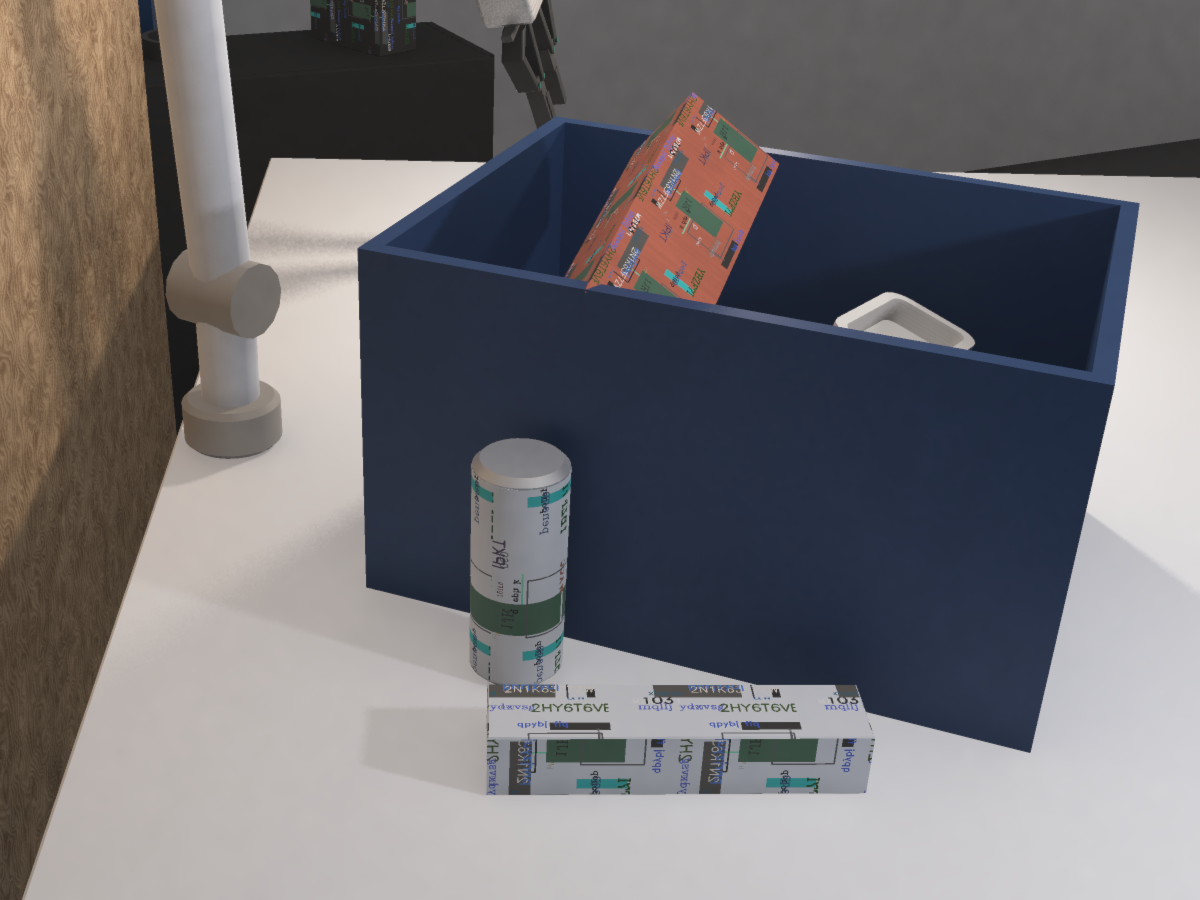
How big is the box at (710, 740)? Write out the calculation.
Real span ≈ 19.6 cm
Opposite edges: (486, 740), (874, 740)
Span in pixels = 874 − 486 = 388 px
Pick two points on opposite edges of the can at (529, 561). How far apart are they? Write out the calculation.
Real span ≈ 5.2 cm
Opposite edges: (470, 561), (566, 562)
Span in pixels = √((566 − 470)² + (562 − 561)²) = 96 px
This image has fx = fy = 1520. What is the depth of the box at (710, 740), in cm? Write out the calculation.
Distance = focal length × real span ÷ span in pixels = 1520 × 19.6 ÷ 388 = 76.8 cm
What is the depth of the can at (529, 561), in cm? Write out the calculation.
Distance = focal length × real span ÷ span in pixels = 1520 × 5.2 ÷ 96 = 82.3 cm
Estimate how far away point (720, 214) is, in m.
0.879
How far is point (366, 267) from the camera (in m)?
0.835
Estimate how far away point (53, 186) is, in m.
1.259
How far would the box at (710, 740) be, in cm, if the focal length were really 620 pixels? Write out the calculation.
Distance = focal length × real span ÷ span in pixels = 620 × 19.6 ÷ 388 = 31.3 cm
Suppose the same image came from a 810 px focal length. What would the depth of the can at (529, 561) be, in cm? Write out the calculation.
Distance = focal length × real span ÷ span in pixels = 810 × 5.2 ÷ 96 = 43.9 cm
